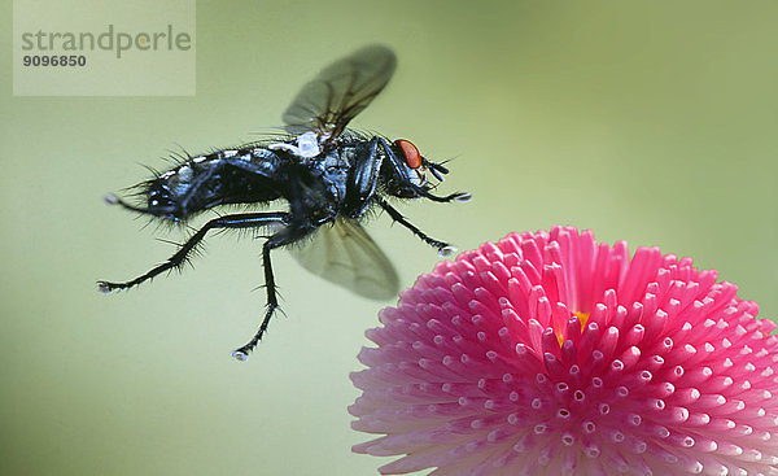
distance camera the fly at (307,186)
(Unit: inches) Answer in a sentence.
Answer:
The camera is 1.8 inches from the fly at (307,186).
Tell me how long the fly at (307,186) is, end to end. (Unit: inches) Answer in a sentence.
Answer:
It's about 0.6 inches long.
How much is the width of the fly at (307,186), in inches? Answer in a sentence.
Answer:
It's about 0.3 inches across.
